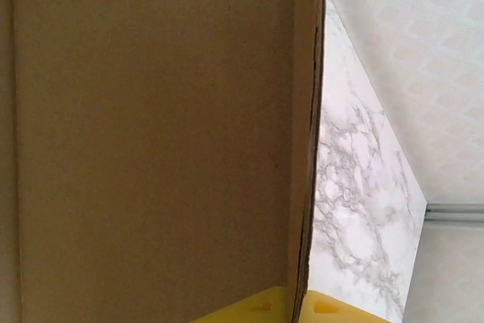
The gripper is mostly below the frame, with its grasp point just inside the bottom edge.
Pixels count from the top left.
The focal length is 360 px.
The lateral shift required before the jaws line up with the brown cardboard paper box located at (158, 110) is 5 cm left.
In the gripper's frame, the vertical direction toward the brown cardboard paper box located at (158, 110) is up.
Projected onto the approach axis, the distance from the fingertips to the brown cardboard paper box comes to 5 cm.
